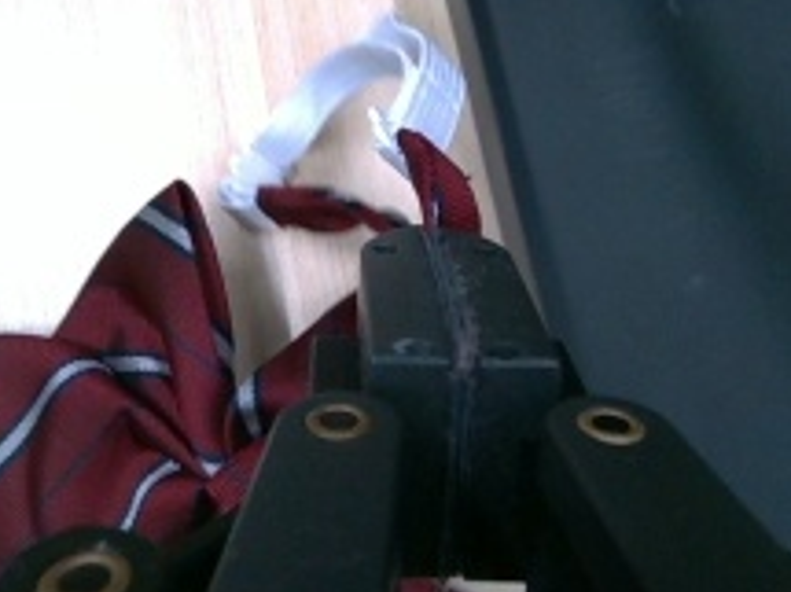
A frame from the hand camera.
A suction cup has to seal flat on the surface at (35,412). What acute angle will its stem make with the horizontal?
79 degrees
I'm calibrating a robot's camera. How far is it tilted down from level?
81 degrees
